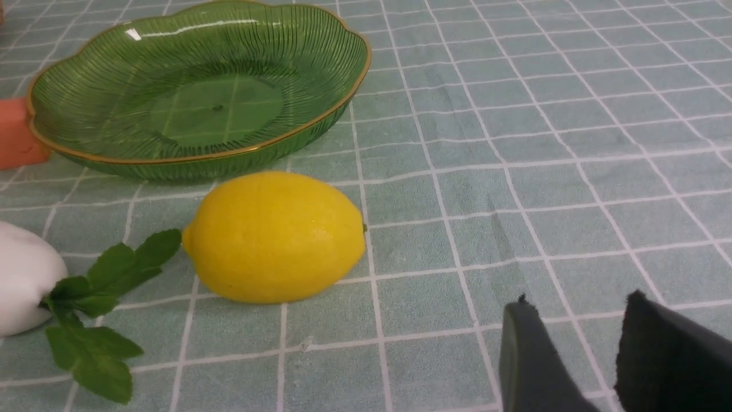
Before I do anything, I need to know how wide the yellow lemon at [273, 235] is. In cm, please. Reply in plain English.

The yellow lemon at [273, 235] is roughly 8.6cm across.

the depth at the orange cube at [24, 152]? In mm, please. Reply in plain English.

Relative to the camera, the orange cube at [24, 152] sits at a depth of 369mm.

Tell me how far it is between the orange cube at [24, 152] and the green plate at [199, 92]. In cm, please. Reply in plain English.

The orange cube at [24, 152] and the green plate at [199, 92] sit about 13.5cm from each other.

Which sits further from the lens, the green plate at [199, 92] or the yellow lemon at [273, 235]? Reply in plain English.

In this photo, of the yellow lemon at [273, 235] and the green plate at [199, 92], the more distant one is the green plate.

